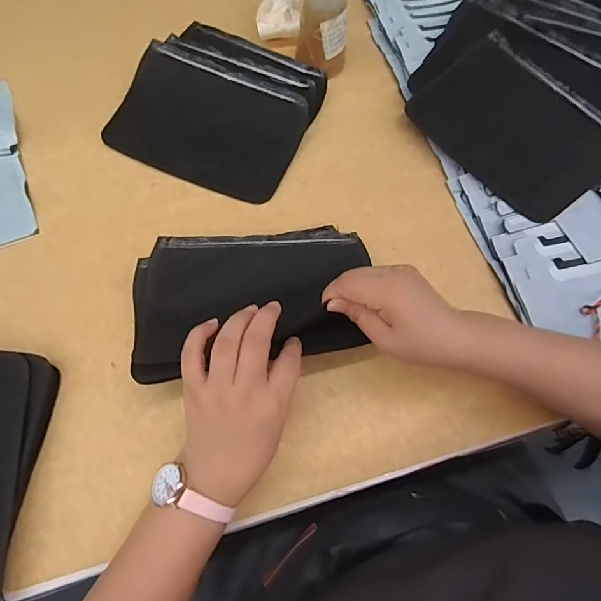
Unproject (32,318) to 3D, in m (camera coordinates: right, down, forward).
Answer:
(-0.264, 0.018, 0.409)

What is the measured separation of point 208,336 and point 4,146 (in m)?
0.388

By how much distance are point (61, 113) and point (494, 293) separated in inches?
21.58

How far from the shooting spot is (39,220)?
45.5 cm

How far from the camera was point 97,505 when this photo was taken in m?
0.346

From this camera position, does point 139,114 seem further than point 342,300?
Yes

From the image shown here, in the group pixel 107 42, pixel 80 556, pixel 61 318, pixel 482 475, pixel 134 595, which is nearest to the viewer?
pixel 134 595

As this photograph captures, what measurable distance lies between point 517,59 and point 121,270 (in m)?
0.524

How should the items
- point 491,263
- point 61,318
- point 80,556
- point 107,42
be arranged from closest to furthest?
point 80,556 → point 61,318 → point 491,263 → point 107,42

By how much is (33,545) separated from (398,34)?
2.342 ft

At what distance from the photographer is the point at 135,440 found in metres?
0.370

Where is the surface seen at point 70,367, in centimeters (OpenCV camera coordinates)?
(-21.7, 6.3, 39.1)

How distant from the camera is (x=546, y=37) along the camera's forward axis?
0.493 meters

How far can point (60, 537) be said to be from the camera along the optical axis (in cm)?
33.6

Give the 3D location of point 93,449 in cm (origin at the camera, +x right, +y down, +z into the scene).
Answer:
(-18.3, 13.1, 36.7)

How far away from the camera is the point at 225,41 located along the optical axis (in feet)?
1.815

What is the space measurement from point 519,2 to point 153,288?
56.4 centimetres

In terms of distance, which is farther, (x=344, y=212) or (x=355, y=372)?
(x=344, y=212)

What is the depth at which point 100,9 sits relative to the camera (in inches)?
24.70

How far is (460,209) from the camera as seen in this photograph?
482mm

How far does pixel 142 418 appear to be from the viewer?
1.240ft

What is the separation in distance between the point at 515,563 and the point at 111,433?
32.6 cm

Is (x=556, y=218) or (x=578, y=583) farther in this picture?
(x=556, y=218)
